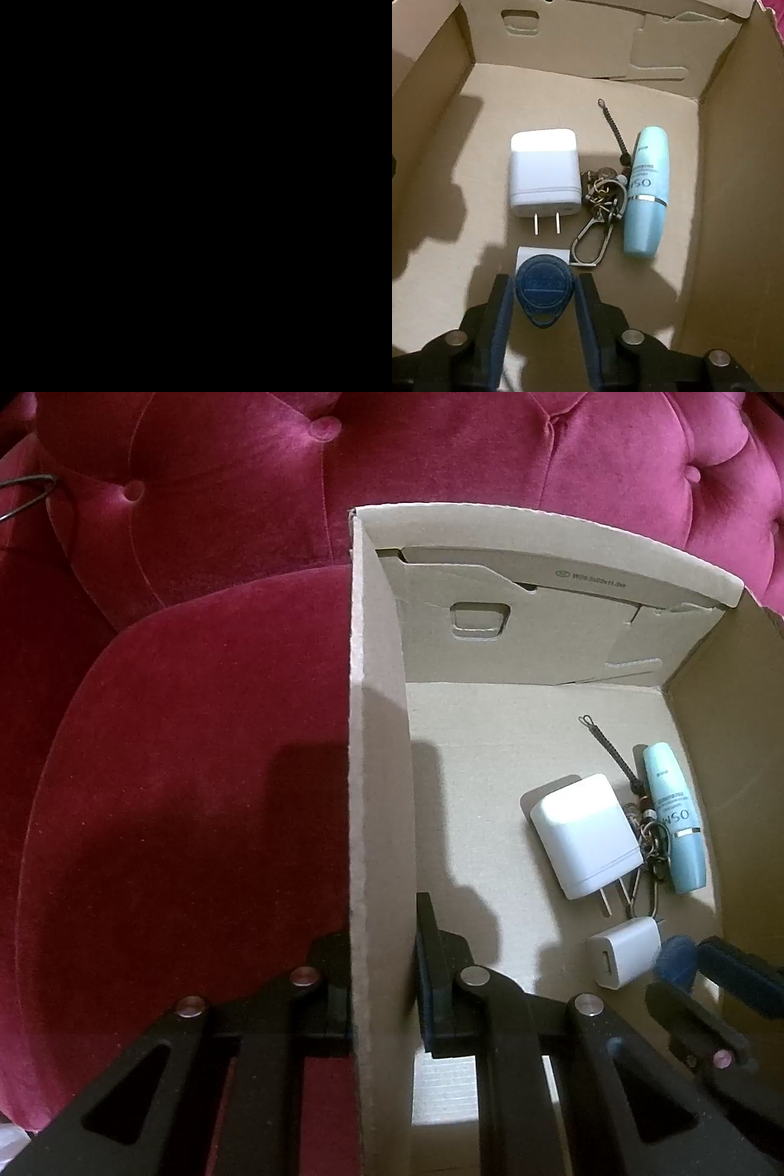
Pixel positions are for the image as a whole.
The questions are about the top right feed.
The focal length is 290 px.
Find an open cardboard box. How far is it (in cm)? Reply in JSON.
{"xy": [758, 173], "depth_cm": 11.3}
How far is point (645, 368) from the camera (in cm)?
6.2
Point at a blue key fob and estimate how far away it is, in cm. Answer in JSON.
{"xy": [543, 289], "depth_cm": 12.5}
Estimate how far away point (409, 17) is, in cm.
13.9
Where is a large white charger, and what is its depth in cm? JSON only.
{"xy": [545, 173], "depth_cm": 17.3}
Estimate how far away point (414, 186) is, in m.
0.206
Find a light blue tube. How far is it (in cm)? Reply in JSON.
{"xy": [646, 197], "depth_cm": 16.6}
